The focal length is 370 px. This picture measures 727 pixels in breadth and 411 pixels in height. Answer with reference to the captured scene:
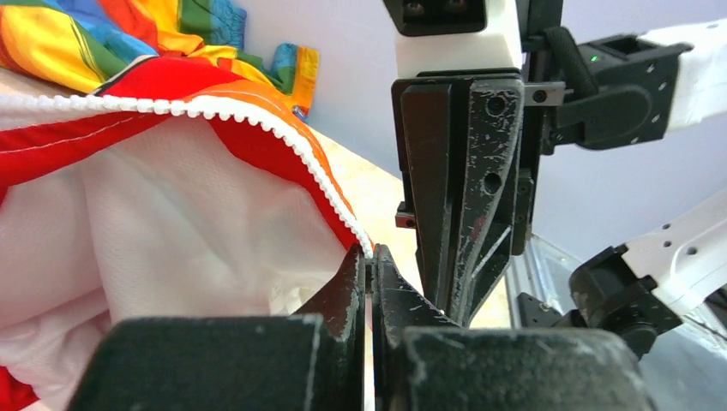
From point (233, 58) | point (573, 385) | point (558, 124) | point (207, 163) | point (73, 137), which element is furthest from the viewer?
point (233, 58)

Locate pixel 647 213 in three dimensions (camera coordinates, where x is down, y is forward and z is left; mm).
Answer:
(14, 643, -488)

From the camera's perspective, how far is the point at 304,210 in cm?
15.6

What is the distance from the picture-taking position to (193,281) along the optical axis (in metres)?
0.17

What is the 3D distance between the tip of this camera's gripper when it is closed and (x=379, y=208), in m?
0.37

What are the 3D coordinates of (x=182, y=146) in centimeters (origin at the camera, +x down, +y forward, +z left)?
(-2.3, 14.4, 7.3)

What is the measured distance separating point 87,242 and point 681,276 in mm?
433

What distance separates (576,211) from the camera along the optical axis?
26.36 inches

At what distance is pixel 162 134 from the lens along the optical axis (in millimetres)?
140

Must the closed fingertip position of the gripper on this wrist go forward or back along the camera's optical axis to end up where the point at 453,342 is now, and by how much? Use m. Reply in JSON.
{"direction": "back", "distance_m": 0.111}

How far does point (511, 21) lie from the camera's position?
16.5 centimetres

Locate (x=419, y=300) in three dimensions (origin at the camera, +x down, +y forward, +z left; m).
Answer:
(0.023, 0.090, -0.012)

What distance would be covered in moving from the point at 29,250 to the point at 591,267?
1.447 ft

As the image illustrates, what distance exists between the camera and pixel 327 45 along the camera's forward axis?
0.63 metres

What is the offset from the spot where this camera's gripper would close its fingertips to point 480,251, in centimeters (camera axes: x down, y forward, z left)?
(0.2, 2.4, -5.2)

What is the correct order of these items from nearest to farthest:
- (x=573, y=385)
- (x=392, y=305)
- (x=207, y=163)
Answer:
1. (x=573, y=385)
2. (x=392, y=305)
3. (x=207, y=163)

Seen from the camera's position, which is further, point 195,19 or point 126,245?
point 195,19

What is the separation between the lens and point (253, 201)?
16.0cm

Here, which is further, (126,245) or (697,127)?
(697,127)

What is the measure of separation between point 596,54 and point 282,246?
0.720ft

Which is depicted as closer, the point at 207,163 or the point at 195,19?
the point at 207,163

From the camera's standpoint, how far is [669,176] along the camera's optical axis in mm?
608

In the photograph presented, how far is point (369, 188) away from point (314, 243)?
39.2cm

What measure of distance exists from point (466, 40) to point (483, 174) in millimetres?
62

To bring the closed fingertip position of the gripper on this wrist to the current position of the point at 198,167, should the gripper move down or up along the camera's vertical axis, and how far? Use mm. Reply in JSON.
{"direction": "up", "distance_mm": 35}

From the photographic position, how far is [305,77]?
2.155 ft

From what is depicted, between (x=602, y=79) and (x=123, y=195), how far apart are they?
0.26 metres
